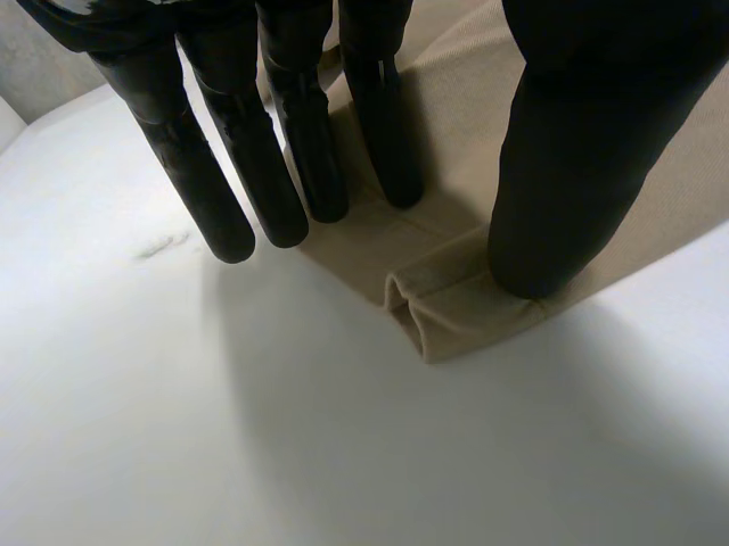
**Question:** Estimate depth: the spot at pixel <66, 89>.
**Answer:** 64.2 centimetres.

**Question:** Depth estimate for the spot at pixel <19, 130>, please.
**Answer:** 61.5 centimetres.

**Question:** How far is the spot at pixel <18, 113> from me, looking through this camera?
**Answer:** 64.1 centimetres.

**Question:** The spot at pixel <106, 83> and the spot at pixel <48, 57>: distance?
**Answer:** 7.3 centimetres.

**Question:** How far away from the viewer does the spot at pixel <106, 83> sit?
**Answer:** 64.7 centimetres.

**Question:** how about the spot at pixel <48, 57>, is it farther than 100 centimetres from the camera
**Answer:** No.

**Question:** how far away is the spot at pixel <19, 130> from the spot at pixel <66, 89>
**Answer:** 8.7 centimetres.

